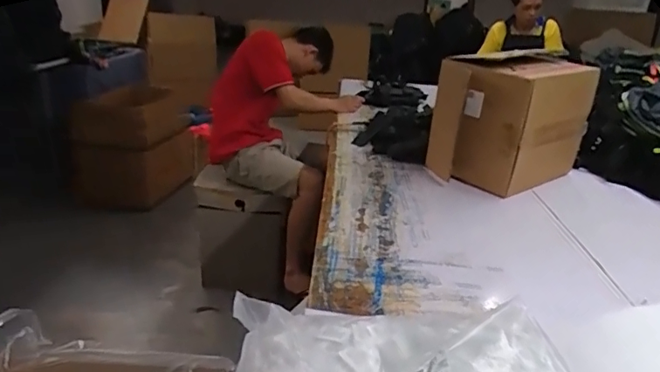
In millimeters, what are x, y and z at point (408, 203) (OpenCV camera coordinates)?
(213, 49, 1353)

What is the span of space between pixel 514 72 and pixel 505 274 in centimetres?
67.8

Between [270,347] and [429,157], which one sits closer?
[270,347]

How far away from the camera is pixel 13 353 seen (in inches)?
34.18

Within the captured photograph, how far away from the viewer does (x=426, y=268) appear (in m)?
1.032

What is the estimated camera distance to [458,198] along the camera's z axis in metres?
1.406

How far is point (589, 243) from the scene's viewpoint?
1.433 m

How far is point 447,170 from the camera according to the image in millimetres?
1511

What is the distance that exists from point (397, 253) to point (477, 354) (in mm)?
454

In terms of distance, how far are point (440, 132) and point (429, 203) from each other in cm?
29.9

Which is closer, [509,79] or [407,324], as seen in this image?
[407,324]

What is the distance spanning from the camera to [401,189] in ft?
4.795

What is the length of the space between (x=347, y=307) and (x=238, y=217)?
1.353m

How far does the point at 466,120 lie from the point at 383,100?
49.46 inches

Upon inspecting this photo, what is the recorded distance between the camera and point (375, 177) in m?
1.541

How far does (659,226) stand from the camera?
59.02 inches

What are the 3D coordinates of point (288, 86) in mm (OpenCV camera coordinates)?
(-193, -466, 2318)

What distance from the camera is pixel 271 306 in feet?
2.402

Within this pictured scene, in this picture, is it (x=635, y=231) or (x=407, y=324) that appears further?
(x=635, y=231)

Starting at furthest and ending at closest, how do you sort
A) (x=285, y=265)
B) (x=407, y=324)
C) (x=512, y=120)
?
1. (x=285, y=265)
2. (x=512, y=120)
3. (x=407, y=324)

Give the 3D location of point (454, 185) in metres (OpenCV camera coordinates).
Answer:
(0.373, -0.001, 1.493)

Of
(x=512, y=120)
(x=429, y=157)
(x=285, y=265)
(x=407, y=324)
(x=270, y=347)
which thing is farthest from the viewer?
(x=285, y=265)

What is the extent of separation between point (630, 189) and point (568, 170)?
18.9cm
